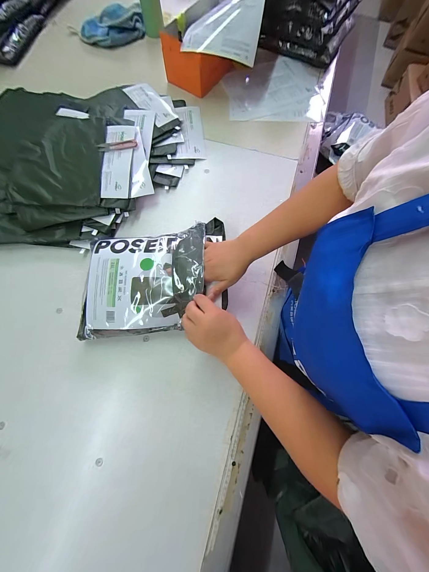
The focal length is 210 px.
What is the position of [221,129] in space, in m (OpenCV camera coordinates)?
(0.021, -0.487, 0.650)

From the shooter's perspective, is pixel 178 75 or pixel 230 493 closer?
pixel 230 493

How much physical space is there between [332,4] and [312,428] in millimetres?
1117

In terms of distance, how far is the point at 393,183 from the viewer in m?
0.18

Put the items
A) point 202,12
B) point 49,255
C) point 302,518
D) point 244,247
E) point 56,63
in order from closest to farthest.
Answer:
point 244,247
point 49,255
point 302,518
point 202,12
point 56,63

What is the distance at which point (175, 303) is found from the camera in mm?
425

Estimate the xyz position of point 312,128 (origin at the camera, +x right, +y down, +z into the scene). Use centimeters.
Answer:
(31.1, -50.0, 66.3)

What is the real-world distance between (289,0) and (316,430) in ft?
3.78

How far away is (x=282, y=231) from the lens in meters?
0.37

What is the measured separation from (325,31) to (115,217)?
936mm

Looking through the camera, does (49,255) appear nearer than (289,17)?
Yes

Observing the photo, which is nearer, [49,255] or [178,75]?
[49,255]

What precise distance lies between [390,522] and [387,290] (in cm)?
18.4

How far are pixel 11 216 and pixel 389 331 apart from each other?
2.577 ft

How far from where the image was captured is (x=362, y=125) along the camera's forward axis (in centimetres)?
99.3

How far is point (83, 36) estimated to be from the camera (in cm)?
74.3

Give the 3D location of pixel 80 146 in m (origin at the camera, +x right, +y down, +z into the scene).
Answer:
(-0.348, -0.360, 0.543)

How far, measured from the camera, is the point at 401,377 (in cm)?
15.7

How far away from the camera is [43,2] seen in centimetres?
75.8

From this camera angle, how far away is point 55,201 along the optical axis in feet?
1.69

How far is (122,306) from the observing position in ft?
1.41

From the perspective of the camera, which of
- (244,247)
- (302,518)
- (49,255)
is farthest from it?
(302,518)

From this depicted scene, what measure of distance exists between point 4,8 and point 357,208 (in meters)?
1.21
